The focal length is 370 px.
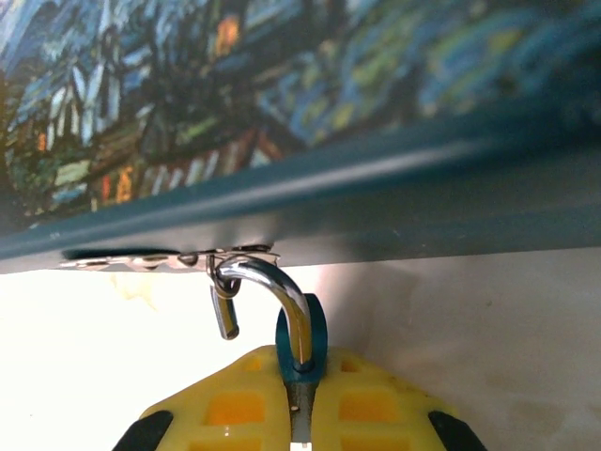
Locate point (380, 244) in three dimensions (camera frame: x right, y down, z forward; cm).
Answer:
(1.6, 0.3, 7.4)

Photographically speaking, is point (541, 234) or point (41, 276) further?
point (41, 276)

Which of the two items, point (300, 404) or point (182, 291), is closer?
point (300, 404)

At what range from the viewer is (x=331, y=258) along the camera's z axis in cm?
9.4

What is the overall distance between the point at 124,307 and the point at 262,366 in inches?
4.55

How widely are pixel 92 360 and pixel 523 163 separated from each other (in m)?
0.20

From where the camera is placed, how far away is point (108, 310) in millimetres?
178

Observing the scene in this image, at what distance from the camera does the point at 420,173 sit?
3.8 centimetres

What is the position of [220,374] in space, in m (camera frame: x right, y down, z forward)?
(-0.017, 0.030, 0.077)

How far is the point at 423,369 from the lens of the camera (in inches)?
3.49

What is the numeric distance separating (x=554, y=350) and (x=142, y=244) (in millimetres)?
83

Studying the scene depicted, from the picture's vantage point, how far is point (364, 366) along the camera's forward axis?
0.260 feet

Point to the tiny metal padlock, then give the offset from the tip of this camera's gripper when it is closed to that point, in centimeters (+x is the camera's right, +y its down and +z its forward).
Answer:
[300,331], offset (-0.1, -1.6, -2.2)

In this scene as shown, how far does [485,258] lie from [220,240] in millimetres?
60

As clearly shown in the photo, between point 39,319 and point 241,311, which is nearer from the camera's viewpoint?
point 241,311

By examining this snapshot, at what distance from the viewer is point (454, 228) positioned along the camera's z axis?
6.0 cm

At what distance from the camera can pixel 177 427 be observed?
0.194 feet

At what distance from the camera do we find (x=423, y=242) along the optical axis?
0.07 meters
